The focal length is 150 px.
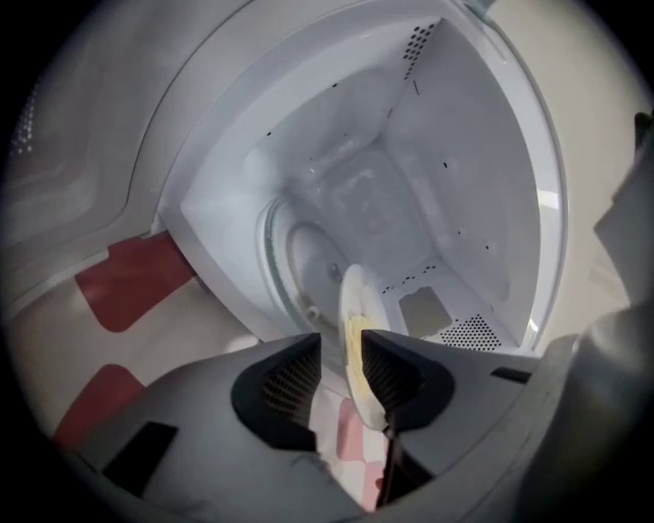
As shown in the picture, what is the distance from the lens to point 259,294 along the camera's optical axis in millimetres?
98

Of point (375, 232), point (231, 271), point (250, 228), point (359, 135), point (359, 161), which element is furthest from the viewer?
point (375, 232)

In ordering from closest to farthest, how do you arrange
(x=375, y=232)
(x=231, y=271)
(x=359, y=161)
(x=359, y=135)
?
1. (x=231, y=271)
2. (x=359, y=135)
3. (x=359, y=161)
4. (x=375, y=232)

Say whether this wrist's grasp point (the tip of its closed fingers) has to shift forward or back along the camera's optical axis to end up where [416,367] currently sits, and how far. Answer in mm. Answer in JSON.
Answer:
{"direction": "back", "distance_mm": 55}

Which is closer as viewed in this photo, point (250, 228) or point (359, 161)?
point (250, 228)

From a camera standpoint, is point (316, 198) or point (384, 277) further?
point (384, 277)

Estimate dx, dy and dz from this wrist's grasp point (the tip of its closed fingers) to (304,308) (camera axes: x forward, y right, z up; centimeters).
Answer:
(1.7, -3.3, 1.0)

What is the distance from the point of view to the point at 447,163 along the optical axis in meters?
0.137

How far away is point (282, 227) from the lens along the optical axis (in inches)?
6.01

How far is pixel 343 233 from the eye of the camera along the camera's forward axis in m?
0.316

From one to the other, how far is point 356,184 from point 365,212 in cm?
5.8

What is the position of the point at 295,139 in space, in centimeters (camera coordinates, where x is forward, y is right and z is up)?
(13.1, -3.8, 12.0)

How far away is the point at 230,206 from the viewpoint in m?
0.101

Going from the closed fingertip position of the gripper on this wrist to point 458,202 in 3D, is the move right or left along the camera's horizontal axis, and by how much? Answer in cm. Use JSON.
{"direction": "right", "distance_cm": 15.3}

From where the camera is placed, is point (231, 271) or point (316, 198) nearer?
point (231, 271)

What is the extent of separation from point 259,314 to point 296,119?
15.3cm

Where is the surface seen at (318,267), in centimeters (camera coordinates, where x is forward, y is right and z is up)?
(18.2, -1.8, -1.1)

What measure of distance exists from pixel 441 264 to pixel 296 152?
324 millimetres

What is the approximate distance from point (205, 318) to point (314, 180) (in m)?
0.255

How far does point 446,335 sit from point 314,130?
0.980ft

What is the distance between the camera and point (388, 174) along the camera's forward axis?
256 millimetres

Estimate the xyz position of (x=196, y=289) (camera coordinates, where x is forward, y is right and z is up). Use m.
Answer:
(0.092, -0.102, -0.024)

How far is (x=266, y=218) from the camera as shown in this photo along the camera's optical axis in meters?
0.134

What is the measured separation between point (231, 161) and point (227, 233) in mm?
47

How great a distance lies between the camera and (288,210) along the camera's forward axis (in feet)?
0.582

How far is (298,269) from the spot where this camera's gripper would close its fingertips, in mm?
70

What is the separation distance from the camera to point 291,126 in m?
0.106
